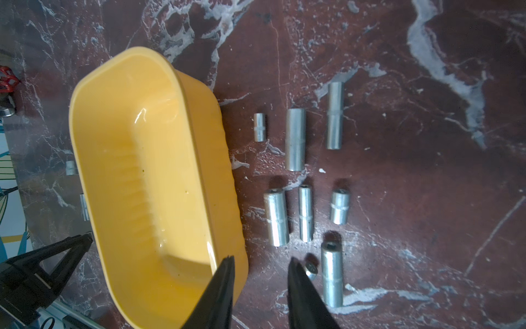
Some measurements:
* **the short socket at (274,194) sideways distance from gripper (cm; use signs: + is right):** +1.3
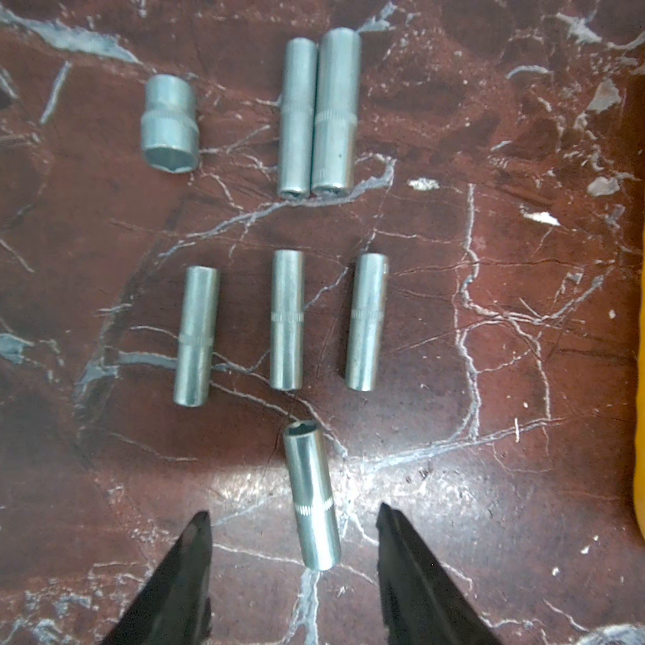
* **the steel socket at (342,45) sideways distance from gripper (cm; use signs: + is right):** +1.5
